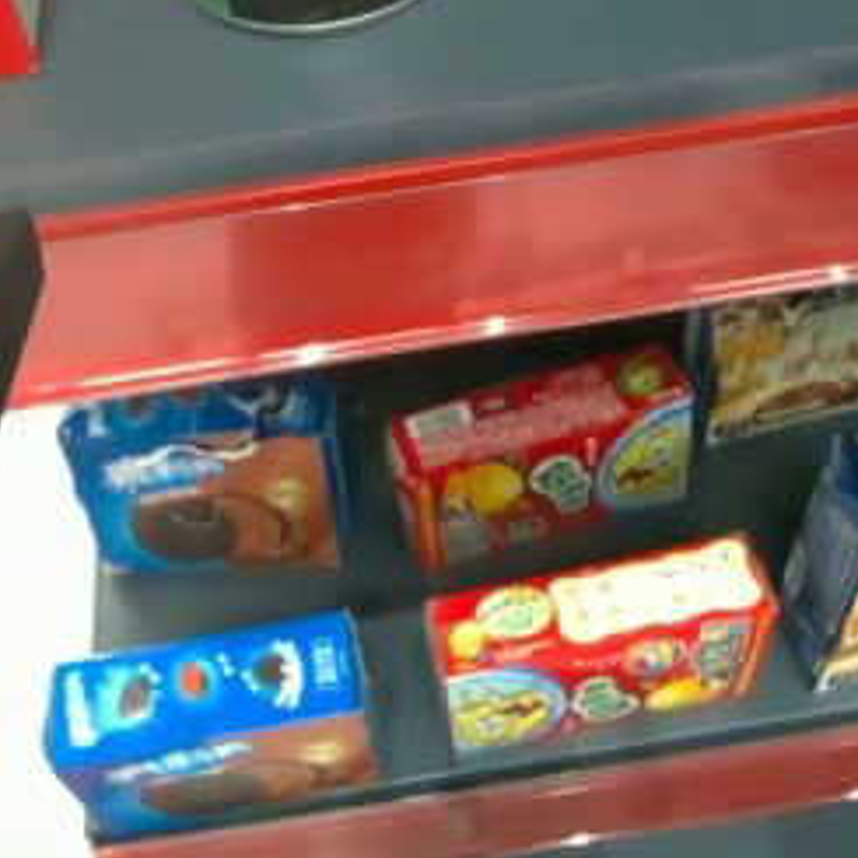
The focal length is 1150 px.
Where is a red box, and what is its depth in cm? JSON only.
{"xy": [590, 646], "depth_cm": 48.9}
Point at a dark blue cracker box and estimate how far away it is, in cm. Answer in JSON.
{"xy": [208, 730], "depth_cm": 47.0}
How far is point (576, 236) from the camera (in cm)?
22.8
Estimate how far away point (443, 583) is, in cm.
60.1
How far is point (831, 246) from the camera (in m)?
0.234
